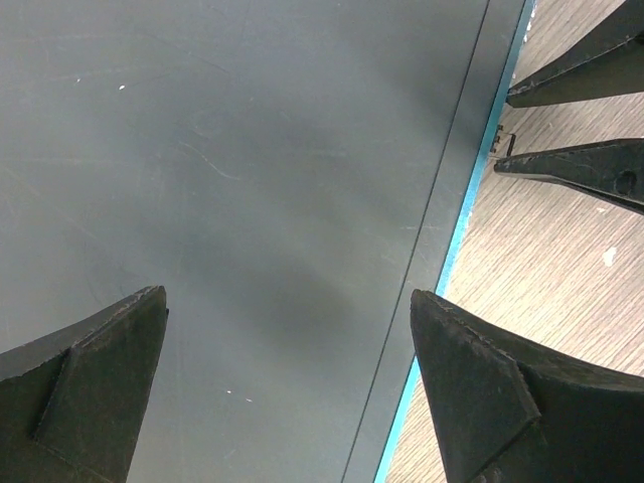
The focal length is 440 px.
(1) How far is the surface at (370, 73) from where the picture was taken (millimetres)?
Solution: 199
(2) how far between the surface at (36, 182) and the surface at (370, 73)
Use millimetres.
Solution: 164
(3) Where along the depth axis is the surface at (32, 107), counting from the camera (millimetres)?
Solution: 193
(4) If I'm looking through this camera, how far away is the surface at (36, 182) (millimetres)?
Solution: 196
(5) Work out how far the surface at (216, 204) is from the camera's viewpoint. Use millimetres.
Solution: 202
